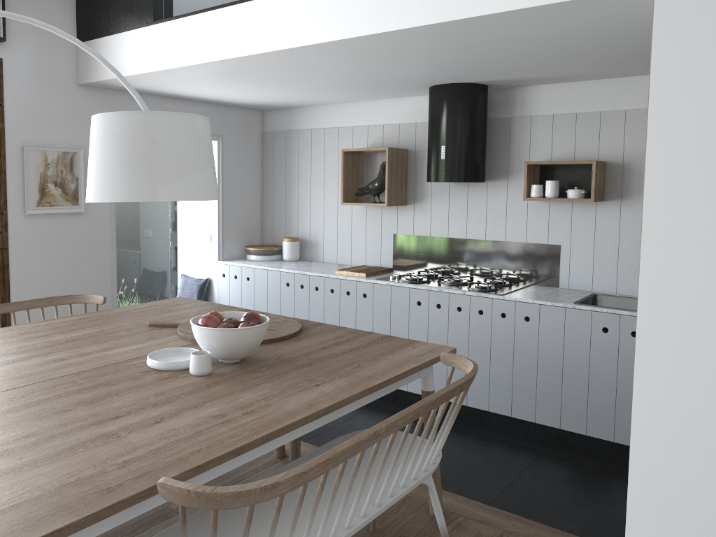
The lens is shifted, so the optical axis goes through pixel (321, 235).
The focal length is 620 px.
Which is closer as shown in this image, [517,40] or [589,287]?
[517,40]

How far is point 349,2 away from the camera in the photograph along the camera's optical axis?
115 inches

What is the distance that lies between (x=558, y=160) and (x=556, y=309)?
1100 millimetres

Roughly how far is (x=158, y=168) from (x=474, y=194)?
10.3 feet

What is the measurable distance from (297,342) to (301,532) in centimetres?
106

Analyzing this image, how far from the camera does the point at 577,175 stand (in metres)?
4.16

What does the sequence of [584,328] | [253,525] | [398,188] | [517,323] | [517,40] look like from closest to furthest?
[253,525], [517,40], [584,328], [517,323], [398,188]

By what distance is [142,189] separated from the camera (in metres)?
1.95

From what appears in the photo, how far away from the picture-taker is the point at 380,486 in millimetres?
2054

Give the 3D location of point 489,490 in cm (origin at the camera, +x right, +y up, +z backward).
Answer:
(88, -134, -324)

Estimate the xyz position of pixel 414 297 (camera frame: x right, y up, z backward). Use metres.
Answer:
(0.65, -0.44, -4.34)

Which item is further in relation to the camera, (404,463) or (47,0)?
(47,0)

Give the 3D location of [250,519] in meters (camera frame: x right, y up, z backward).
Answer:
(-0.16, -0.63, -1.37)

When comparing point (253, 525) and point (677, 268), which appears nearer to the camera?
point (677, 268)

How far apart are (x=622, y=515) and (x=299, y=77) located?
10.1ft

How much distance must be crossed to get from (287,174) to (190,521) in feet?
13.7

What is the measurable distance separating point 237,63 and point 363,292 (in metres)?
1.92

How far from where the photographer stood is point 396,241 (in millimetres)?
5065

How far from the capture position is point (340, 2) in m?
2.97

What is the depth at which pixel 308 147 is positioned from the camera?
18.3ft

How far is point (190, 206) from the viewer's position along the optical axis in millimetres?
5789

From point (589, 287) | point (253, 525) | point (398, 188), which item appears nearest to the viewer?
point (253, 525)

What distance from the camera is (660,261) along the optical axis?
23.7 inches
